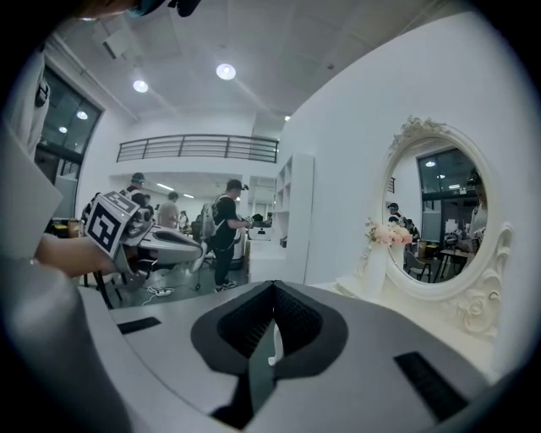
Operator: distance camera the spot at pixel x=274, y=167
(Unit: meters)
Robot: 3.56 m
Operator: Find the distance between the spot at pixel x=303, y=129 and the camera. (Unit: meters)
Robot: 1.66 m
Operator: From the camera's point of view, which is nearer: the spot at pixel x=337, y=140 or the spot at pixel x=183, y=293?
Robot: the spot at pixel x=337, y=140
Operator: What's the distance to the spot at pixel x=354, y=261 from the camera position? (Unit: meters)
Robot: 0.68 m
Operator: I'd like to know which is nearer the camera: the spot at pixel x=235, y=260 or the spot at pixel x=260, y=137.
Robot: the spot at pixel x=235, y=260
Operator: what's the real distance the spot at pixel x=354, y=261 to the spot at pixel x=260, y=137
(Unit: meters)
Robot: 4.08 m
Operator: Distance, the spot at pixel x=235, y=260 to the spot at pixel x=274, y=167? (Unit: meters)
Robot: 2.69 m
